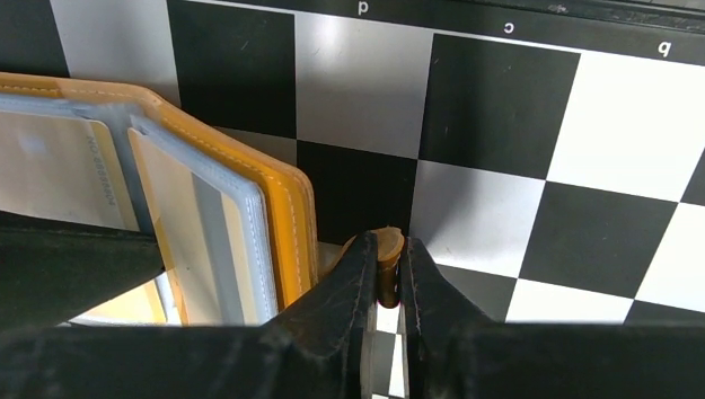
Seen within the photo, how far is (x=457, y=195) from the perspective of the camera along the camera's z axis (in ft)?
0.456

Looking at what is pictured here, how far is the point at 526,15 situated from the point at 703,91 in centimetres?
4.6

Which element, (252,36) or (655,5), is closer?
(655,5)

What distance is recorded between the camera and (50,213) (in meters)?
0.172

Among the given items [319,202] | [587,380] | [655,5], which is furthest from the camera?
[319,202]

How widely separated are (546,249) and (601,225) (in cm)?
1.7

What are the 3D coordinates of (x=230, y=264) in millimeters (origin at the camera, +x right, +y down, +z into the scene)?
(-32, 17, 131)

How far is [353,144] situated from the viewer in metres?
0.139

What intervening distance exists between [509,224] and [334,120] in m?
0.059

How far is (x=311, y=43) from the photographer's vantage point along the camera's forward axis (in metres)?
0.127

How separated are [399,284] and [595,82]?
0.236ft

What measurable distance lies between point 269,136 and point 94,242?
0.061 m

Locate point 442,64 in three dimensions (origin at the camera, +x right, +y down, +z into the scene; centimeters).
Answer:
(2.3, -3.4, 12.1)

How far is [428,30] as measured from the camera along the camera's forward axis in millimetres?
118

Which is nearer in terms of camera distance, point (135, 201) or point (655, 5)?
point (655, 5)

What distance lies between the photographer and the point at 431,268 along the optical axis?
11.3cm

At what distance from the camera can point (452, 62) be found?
12.0 centimetres

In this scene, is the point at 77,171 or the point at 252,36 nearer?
the point at 252,36

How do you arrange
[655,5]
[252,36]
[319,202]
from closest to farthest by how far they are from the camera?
[655,5], [252,36], [319,202]

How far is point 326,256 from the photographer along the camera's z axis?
16.3 cm

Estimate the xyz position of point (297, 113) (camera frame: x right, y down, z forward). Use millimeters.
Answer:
(-15, -24, 139)

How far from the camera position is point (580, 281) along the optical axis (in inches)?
5.62

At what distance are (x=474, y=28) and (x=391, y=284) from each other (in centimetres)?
7.1
